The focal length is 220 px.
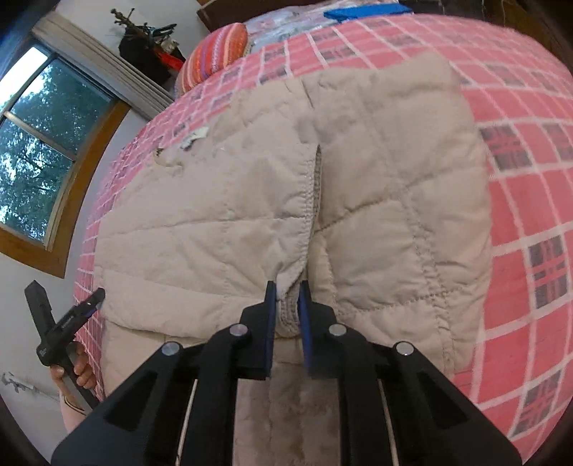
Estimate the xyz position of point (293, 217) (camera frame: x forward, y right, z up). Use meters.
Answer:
(0.118, 0.003, 0.010)

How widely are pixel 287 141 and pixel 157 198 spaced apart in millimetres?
149

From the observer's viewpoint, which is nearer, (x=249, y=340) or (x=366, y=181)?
(x=249, y=340)

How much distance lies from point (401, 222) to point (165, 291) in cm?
17.6

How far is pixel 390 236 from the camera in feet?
0.33

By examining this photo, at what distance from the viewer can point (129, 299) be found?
0.602 ft

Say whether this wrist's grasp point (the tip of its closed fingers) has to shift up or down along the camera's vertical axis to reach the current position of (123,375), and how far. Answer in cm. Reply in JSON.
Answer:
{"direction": "down", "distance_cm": 17.3}

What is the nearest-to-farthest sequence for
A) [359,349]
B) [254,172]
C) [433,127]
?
[359,349] < [433,127] < [254,172]

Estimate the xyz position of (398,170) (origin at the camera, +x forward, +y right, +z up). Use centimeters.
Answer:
(10.1, 5.8, 3.4)

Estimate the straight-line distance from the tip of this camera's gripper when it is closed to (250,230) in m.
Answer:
0.05

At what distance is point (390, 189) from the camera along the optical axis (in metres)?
0.10

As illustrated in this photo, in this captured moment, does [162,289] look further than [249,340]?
Yes

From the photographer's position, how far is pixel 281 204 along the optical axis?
122 mm

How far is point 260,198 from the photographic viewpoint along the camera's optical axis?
0.430 ft

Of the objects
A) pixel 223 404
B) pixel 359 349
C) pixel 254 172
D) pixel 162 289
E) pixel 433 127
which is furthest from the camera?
pixel 162 289

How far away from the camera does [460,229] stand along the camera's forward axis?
79 mm

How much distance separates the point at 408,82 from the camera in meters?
0.09

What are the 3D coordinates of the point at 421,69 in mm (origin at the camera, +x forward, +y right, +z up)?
(89, 85, 106)

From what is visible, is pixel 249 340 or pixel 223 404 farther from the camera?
pixel 249 340

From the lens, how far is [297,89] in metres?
0.20

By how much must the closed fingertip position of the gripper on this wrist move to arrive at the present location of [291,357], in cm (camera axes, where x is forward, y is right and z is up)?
(-1.5, 0.1, -3.4)

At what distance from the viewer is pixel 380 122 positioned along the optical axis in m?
0.11

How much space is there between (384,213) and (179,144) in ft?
1.03

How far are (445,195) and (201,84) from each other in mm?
555

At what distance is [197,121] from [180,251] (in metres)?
0.27

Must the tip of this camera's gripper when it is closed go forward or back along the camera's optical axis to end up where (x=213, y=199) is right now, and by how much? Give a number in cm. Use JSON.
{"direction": "forward", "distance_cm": 2.4}

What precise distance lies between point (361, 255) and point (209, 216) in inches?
4.18
